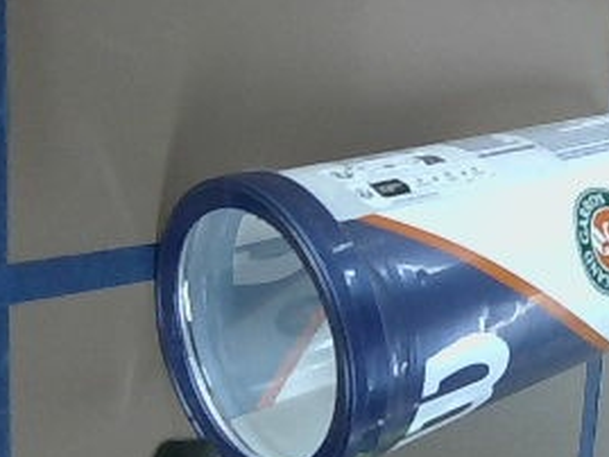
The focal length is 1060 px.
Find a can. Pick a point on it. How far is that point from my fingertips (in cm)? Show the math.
Where the fingertips would meet: pixel (536, 449), depth ≈ 15.9 cm
Can: pixel (347, 304), depth ≈ 22.7 cm
Forward = object depth − fingertip depth = 22.7 − 15.9 = 6.8 cm
Right of the fingertips ≈ -3.6 cm
Down from the fingertips ≈ -1.5 cm
Distance = √(forward² + right² + down²) = √(6.8² + (-3.6)² + (-1.5)²) = 7.8 cm
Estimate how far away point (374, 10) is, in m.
0.31
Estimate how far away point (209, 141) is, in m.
0.28
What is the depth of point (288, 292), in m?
0.27
